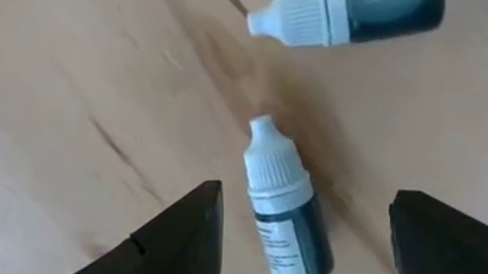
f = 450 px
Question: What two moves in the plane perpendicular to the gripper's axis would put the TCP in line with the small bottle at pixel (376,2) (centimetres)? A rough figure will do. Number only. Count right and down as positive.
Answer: [+2, -5]

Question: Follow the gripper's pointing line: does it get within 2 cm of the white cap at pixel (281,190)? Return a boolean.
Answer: True

